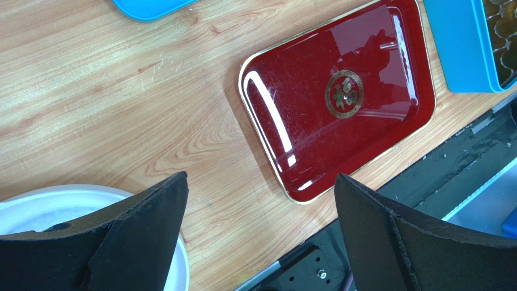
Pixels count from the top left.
[request] Someone sees this photo directly on a screen. Which half, left or right, should they look at to find the blue lid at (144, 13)?
[reply] Left.
[request] If a crop mistakenly cut the blue lid out of the photo, which half was removed, left or right?
[reply] Left.
